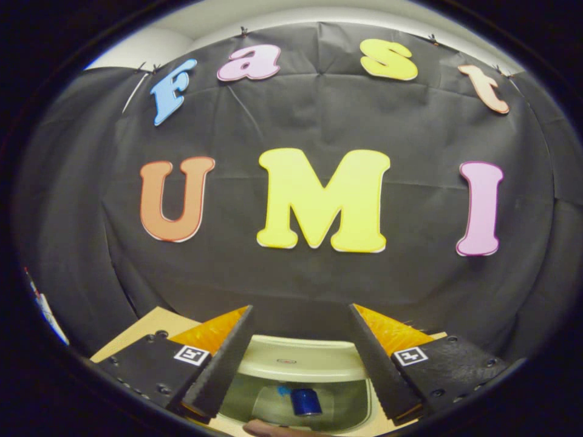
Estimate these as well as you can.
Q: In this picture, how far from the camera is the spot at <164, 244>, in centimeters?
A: ~54.4 centimeters
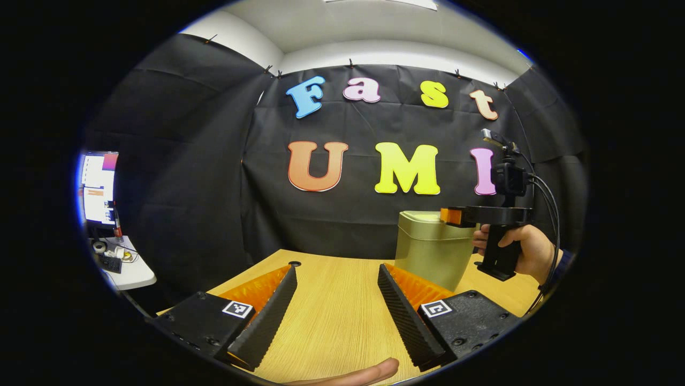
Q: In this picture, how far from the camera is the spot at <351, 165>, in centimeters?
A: ~85.6 centimeters
